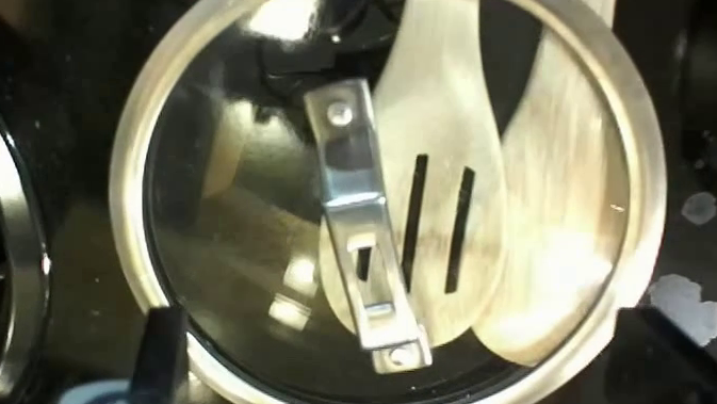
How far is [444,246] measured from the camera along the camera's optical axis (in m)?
0.265

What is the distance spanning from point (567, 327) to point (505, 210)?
0.050m

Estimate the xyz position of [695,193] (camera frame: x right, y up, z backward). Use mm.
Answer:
(109, 2, -275)

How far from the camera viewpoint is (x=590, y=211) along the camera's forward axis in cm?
26.1

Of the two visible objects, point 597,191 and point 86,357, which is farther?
point 86,357

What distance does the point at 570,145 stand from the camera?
9.98 inches

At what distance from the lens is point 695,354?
143 millimetres

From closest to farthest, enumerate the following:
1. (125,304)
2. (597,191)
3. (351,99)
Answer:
(351,99), (597,191), (125,304)

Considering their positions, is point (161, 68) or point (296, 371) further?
point (296, 371)

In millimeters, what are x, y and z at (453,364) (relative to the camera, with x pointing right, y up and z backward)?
(34, -59, -287)

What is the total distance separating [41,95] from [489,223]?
15.4 centimetres

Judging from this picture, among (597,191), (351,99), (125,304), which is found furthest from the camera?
(125,304)

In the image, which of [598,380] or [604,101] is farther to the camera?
[598,380]

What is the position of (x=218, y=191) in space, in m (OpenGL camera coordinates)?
(-0.048, 0.004, -0.268)

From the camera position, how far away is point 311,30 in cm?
24.6

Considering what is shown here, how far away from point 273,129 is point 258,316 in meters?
0.071

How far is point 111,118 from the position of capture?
258 millimetres

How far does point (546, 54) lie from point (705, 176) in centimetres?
7.4

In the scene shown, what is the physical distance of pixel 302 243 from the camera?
275 mm

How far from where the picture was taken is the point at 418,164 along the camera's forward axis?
25.7 centimetres

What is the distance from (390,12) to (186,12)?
0.209ft

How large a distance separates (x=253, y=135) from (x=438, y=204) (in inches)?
2.56

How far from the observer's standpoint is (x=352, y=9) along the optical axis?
0.244 meters
